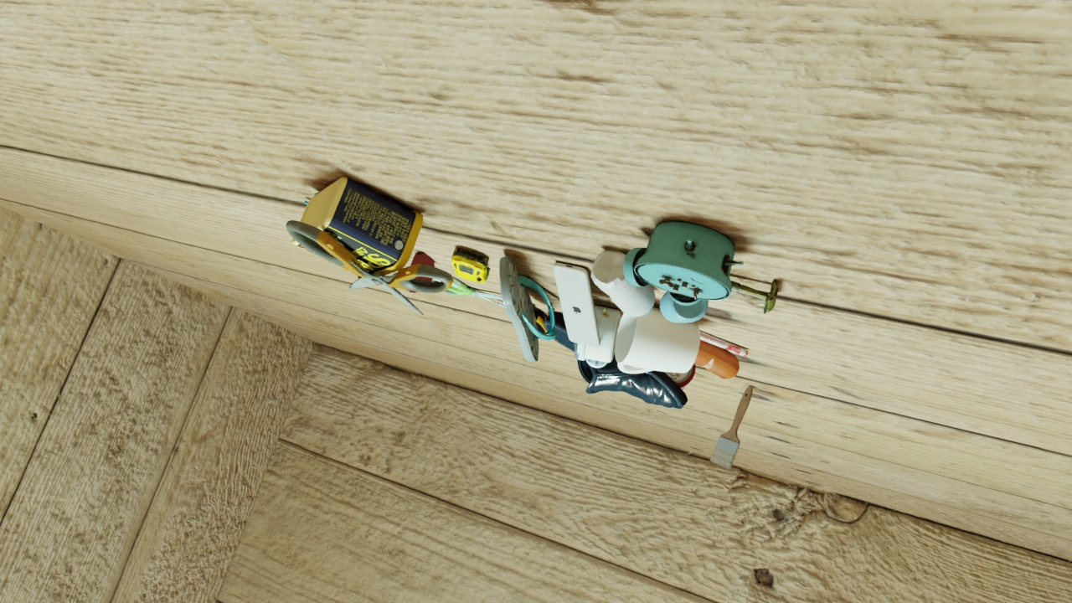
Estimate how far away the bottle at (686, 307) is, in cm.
83.1
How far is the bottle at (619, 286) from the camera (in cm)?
86.0
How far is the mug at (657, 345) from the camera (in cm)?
100.2
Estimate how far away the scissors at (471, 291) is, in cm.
124.4
